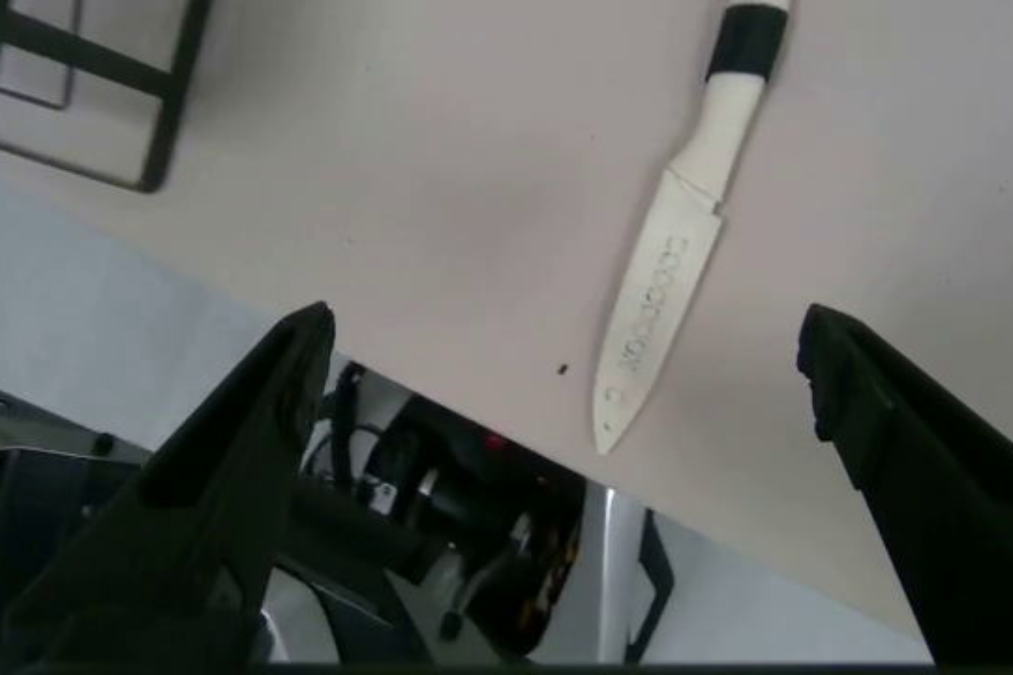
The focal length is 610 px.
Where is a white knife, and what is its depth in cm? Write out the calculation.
Pixel: (683, 222)
Endpoints: (649, 209), (715, 234)
Size in the image = sqrt((715 - 649)^2 + (234 - 209)^2) = 71 px
Actual size ≈ 2.8 cm
Distance = focal length * actual size / size in the image = 610 * 2.8 / 71 = 24.1 cm
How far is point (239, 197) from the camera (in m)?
0.294
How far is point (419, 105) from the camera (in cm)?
26.8
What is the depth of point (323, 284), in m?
0.288
